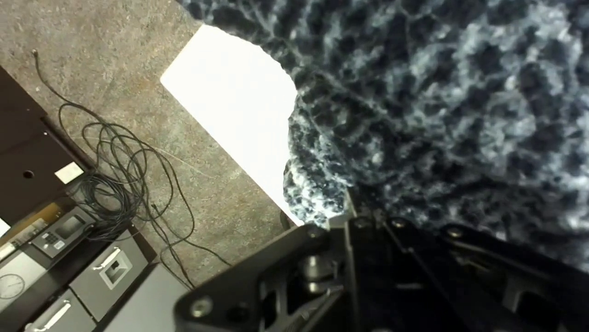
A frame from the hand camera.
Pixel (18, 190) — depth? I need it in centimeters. ~144.8 cm.
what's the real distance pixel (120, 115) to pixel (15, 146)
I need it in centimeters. ~48.1 cm.
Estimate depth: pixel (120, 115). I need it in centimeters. ~148.5 cm.
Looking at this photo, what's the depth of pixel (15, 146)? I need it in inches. ~58.5 in.
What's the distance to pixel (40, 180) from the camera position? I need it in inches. ~60.3 in.
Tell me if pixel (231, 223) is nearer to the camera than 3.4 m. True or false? True.
